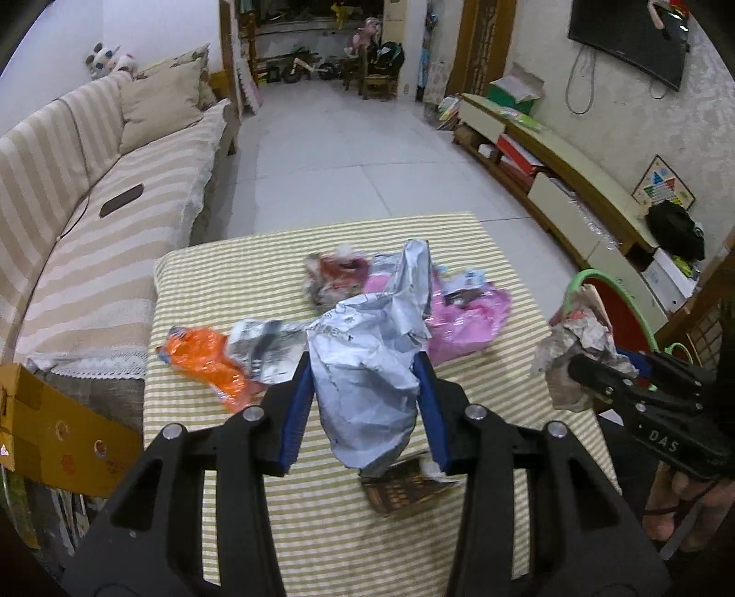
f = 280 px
Which lies at the greater depth: the striped bench at (460, 239) or the point at (360, 414)?
the striped bench at (460, 239)
From this vantage point, how far off is the pink bag at (469, 317)? A rough figure will do.
27cm
What depth would a depth sensor at the camera report for the crumpled silver-grey plastic bag at (368, 381)? A rough figure will do.
10cm
Is the separation between the orange wrapper at (207, 363) and the camera under 50cm?
yes
What's the length of the vector from the orange wrapper at (207, 363) to the crumpled silver-grey plastic bag at (368, 381)? A rough figure will do.
20cm
depth from camera for the point at (534, 194)
A rough figure will do.
120cm
Of the two, the point at (168, 380) and the point at (224, 186), which one is farther back?
the point at (224, 186)
